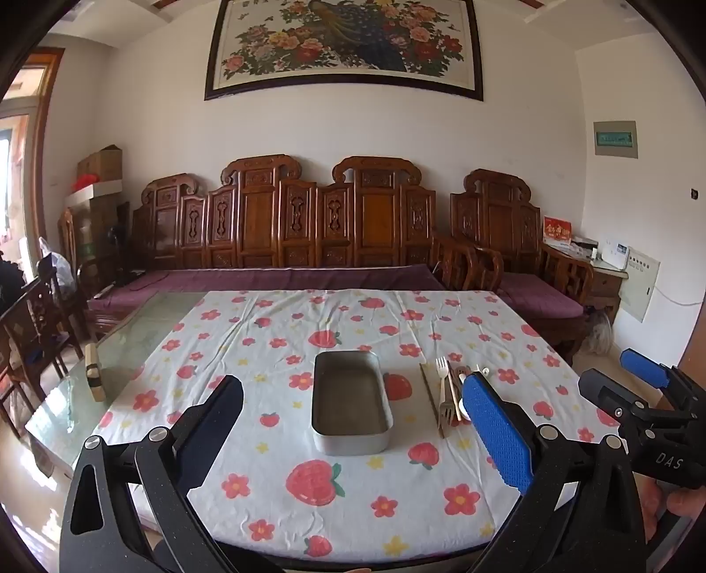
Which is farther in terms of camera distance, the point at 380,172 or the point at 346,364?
the point at 380,172

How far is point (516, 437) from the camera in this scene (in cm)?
6.6

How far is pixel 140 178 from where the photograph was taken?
4.570 ft

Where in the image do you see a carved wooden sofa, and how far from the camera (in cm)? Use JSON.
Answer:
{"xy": [308, 233], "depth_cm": 151.7}

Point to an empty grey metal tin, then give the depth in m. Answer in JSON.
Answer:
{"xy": [351, 400], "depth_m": 0.477}

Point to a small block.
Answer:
(93, 372)

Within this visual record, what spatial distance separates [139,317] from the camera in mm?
721

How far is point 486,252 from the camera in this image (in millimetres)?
1083

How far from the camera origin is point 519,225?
4.932 feet

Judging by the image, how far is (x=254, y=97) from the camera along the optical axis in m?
1.259

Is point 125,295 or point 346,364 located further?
point 125,295

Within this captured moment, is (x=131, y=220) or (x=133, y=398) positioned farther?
(x=131, y=220)

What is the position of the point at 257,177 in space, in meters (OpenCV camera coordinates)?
(-0.567, -0.733, 1.440)

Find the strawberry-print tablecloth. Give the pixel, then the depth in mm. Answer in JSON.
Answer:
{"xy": [282, 497], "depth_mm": 292}

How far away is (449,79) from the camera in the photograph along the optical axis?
1200 mm

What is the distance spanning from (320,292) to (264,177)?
958 millimetres

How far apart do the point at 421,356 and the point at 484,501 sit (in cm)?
37.0

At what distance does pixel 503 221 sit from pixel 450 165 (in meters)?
0.490

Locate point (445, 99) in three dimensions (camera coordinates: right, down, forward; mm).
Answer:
(578, -1252, 1278)

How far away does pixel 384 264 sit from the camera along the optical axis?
5.128ft

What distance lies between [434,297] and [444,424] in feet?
1.813
